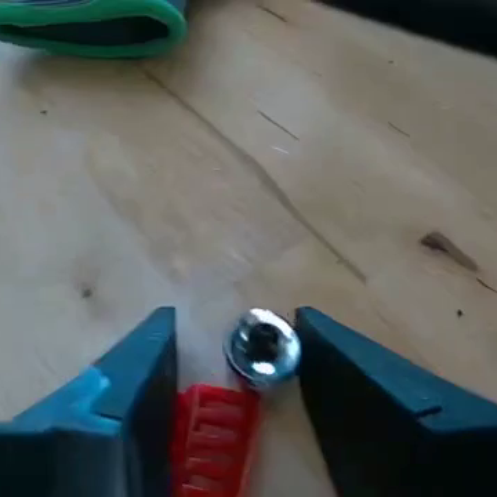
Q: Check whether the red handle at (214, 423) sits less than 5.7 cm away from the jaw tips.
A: Yep.
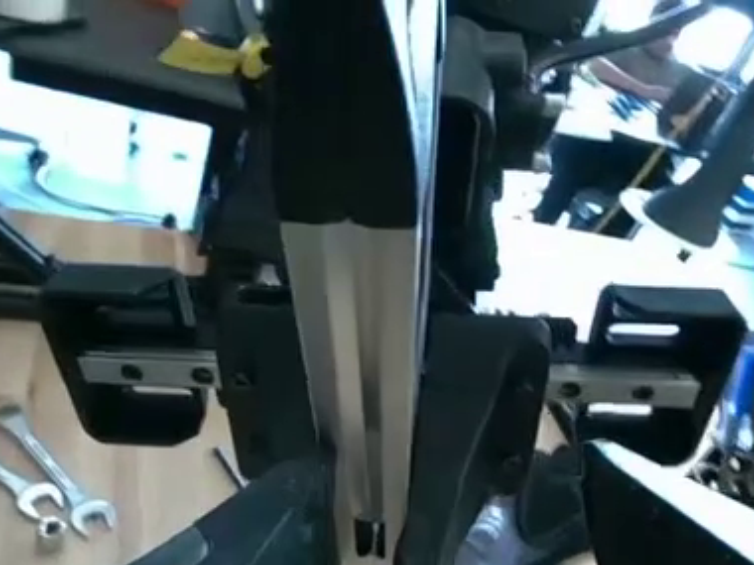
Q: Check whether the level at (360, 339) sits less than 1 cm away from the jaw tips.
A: Nope.
